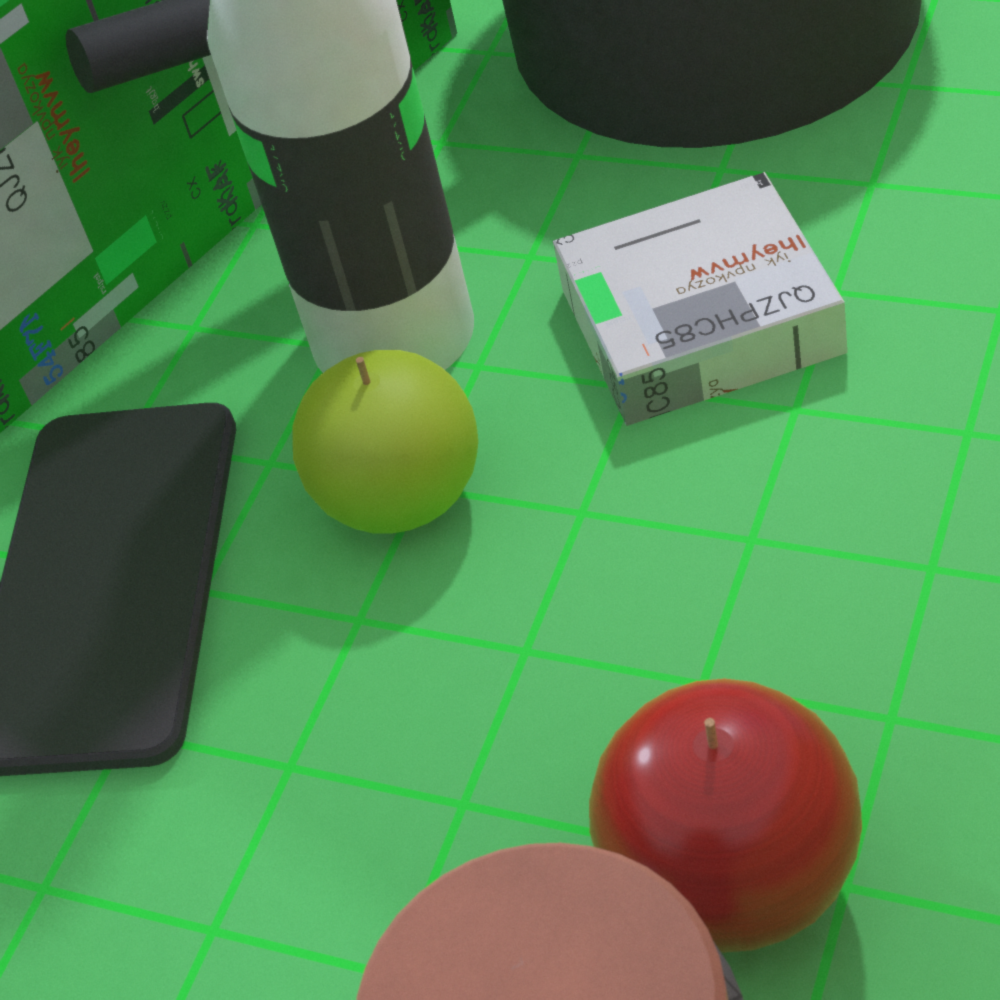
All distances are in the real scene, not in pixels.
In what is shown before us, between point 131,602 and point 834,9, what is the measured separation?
1.081 ft

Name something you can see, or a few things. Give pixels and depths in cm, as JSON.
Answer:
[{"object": "box", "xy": [700, 298], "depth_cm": 68.4}]

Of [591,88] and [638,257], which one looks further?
[591,88]

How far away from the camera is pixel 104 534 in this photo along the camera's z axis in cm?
68.3

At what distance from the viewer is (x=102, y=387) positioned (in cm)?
74.3

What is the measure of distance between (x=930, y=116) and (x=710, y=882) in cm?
36.5

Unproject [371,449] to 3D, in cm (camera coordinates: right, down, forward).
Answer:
(-4.0, -1.6, 63.3)

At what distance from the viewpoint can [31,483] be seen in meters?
0.705

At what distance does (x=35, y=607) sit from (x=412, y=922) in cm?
29.6

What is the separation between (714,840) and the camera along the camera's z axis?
50.8cm

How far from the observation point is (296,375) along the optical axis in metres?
0.730

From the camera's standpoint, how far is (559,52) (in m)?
0.769

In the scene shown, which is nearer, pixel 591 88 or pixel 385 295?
pixel 385 295

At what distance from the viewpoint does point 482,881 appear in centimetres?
41.1

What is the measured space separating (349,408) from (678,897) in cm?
27.1

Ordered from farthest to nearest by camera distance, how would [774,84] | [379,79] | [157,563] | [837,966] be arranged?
[774,84] → [157,563] → [379,79] → [837,966]

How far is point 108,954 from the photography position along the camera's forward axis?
0.586 m

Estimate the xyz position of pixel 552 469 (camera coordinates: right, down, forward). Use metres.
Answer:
(0.018, -0.010, 0.679)
